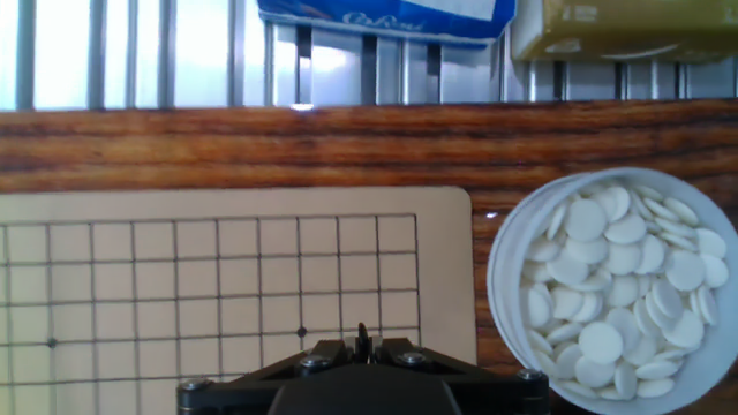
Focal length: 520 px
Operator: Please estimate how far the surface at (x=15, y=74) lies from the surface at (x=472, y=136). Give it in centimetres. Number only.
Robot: 26.8
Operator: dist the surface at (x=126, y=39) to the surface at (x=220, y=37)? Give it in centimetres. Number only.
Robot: 5.4
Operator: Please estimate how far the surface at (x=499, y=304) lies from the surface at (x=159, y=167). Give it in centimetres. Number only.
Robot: 21.0
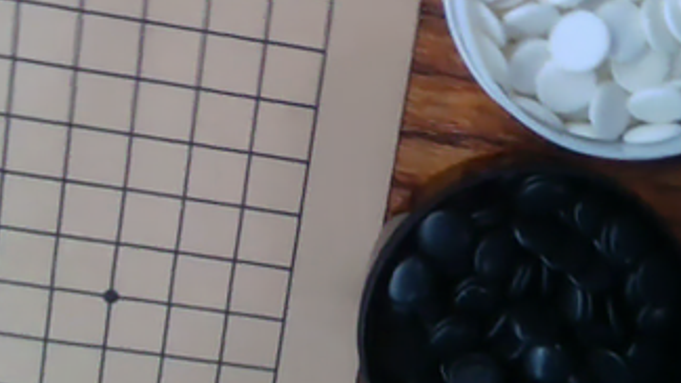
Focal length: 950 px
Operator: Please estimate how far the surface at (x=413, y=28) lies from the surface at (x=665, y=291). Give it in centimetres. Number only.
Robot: 13.8
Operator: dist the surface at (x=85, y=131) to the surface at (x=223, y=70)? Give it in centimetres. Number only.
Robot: 6.0
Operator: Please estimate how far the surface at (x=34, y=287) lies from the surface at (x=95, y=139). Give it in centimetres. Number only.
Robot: 6.6
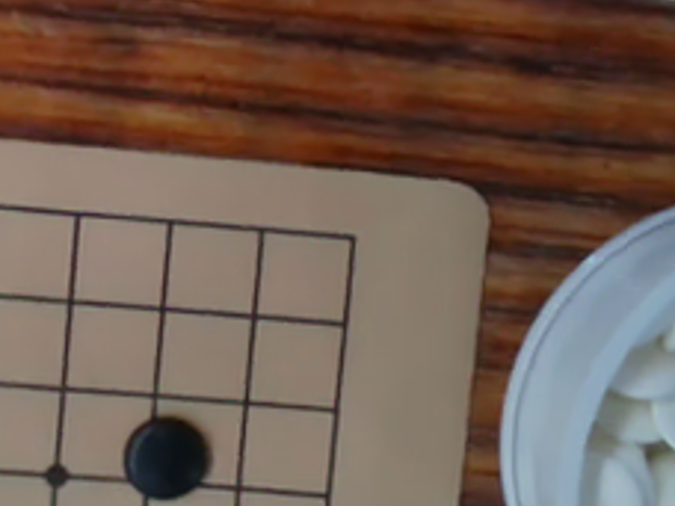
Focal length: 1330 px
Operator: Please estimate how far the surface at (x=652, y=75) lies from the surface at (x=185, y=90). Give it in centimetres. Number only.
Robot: 11.9
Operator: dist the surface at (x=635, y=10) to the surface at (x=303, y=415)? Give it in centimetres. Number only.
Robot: 13.3
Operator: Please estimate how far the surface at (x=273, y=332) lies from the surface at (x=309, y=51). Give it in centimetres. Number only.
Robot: 7.2
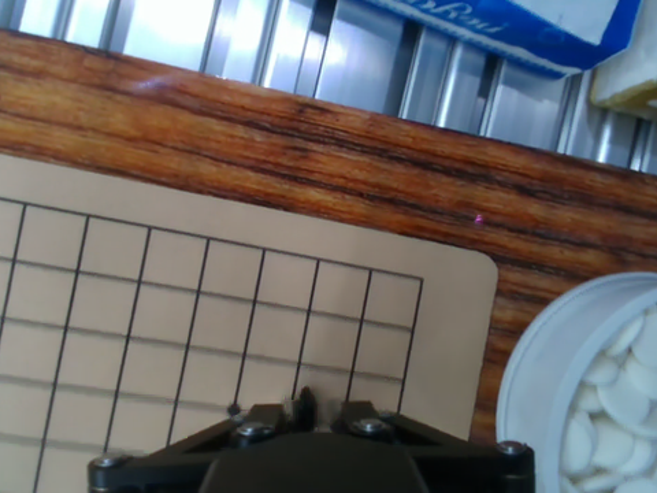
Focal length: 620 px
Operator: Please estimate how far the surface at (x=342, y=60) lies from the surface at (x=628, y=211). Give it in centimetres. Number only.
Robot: 14.9
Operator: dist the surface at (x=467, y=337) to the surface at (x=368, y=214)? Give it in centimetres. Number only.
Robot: 7.0
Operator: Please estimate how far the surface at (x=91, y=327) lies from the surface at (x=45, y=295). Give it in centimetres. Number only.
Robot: 2.1
